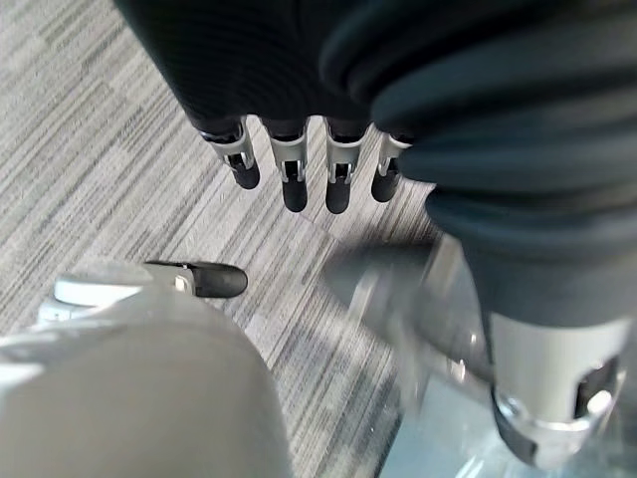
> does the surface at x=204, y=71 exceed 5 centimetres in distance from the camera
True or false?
True.
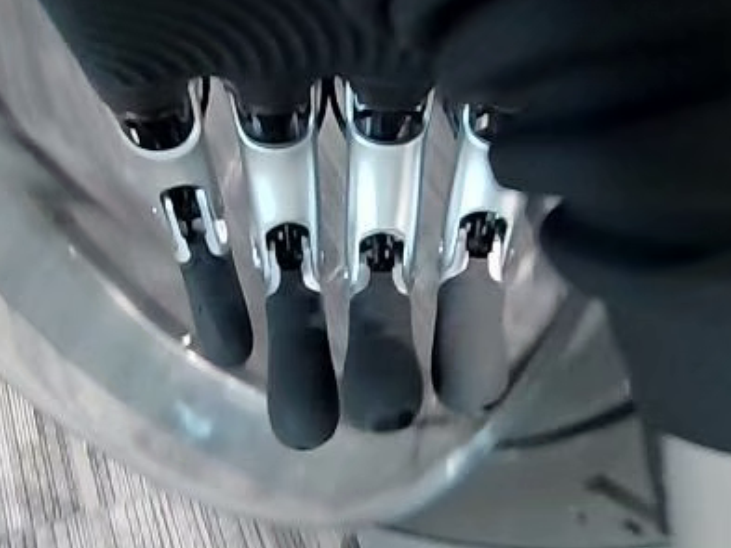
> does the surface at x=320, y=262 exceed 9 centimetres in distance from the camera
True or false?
True.
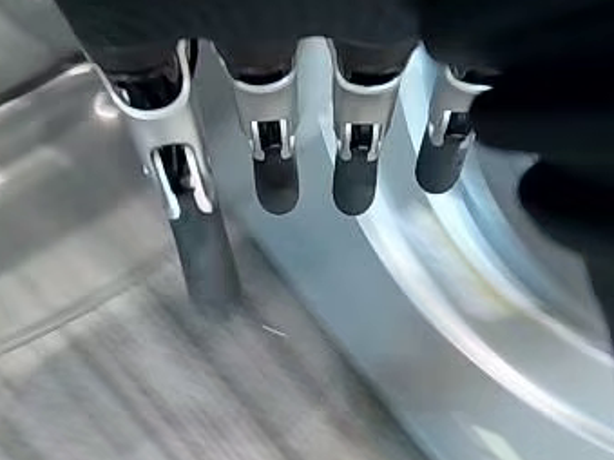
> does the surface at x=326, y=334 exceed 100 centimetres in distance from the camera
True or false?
False.
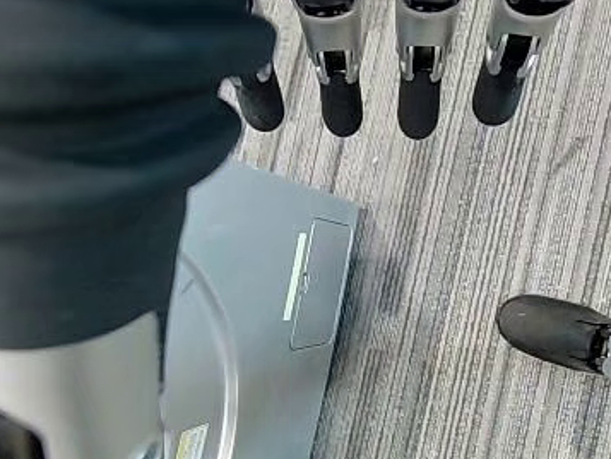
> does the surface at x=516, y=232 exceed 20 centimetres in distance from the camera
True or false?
True.
